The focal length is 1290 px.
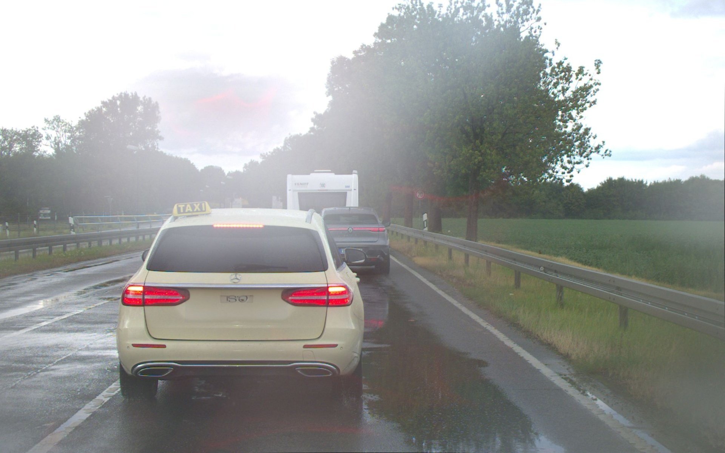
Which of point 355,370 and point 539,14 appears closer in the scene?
point 355,370

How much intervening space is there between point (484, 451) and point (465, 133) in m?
51.3

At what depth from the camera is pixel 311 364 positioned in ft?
28.9

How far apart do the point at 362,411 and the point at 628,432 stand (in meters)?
1.92

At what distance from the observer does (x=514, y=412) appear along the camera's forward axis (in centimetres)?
956

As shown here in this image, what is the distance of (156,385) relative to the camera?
8.87 metres

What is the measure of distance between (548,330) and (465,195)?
184 feet

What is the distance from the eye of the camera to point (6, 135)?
3290 centimetres

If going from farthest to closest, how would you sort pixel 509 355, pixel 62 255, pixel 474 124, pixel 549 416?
pixel 474 124 → pixel 62 255 → pixel 509 355 → pixel 549 416

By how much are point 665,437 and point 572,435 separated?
609 mm

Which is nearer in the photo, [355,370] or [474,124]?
[355,370]

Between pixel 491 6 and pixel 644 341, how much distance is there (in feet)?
150

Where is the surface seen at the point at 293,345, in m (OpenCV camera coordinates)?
(-0.46, 0.85, 8.88)

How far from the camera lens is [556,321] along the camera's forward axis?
51.4 feet

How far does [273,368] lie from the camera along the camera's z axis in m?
8.81

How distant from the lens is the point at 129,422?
8.99m

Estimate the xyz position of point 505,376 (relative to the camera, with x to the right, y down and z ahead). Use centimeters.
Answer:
(131, 139, 1166)

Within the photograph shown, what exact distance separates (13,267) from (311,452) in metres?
23.9

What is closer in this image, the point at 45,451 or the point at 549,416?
the point at 45,451

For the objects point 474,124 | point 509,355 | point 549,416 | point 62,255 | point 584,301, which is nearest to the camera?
point 549,416

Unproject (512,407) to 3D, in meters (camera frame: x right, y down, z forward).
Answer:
(1.15, 1.39, 9.74)

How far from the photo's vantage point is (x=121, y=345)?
886 cm

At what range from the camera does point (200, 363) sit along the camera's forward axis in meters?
8.79
